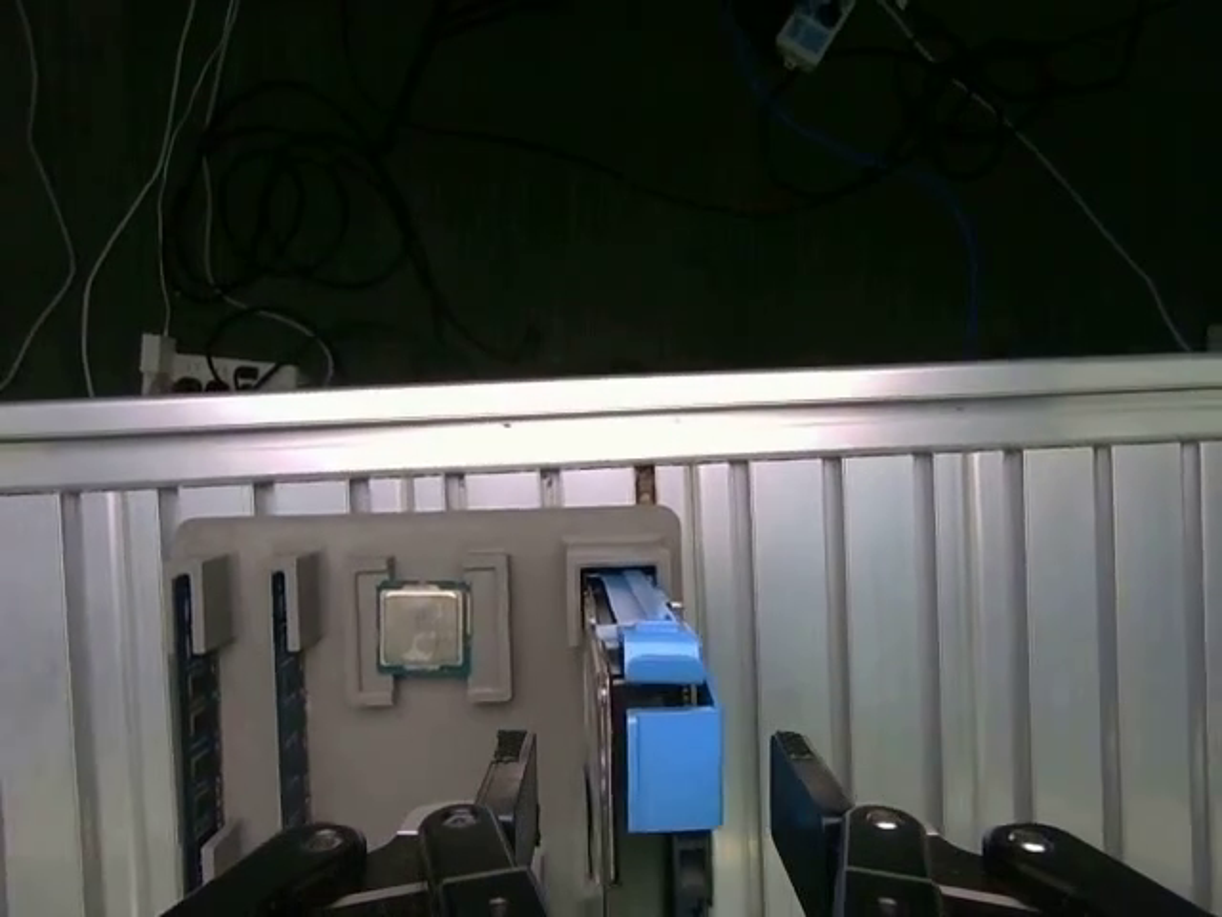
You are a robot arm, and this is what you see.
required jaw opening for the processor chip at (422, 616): 3cm
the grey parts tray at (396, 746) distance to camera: 31cm
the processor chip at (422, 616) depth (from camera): 30cm
